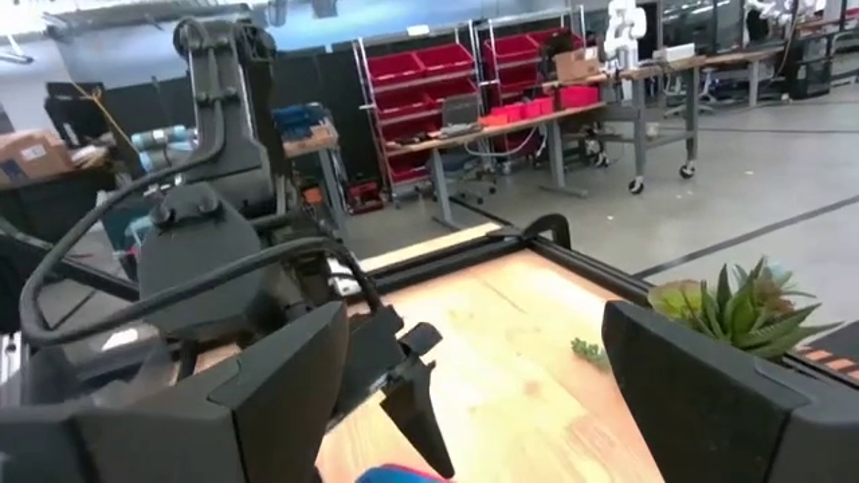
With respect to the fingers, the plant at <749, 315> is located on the right.
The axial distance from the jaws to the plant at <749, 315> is 0.174 metres.
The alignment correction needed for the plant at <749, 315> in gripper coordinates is 0.217 metres to the right and 0.101 metres down.
